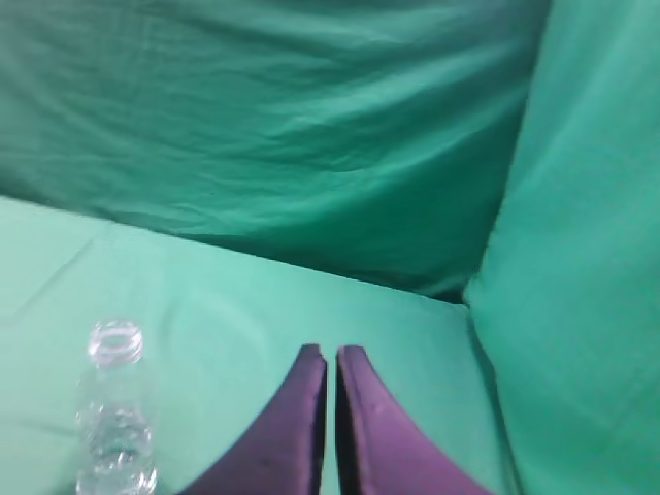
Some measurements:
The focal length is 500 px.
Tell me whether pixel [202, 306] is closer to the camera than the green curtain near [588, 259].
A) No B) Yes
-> A
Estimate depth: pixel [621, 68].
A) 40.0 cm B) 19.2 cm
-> A
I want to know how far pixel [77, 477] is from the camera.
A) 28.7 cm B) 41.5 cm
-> B
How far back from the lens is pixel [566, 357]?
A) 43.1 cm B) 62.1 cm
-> A
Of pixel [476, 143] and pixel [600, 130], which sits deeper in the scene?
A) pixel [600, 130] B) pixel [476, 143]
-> B
